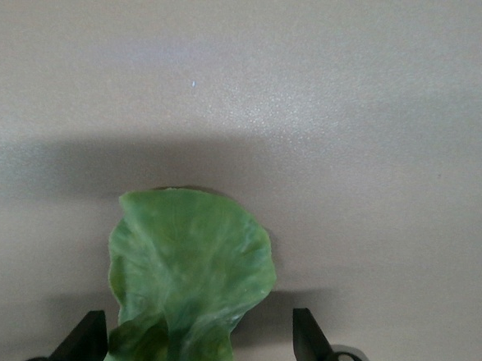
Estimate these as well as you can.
TCP delta to the lettuce near (192, 266):
Left 0.2 cm, then up 3.2 cm, then back 1.9 cm
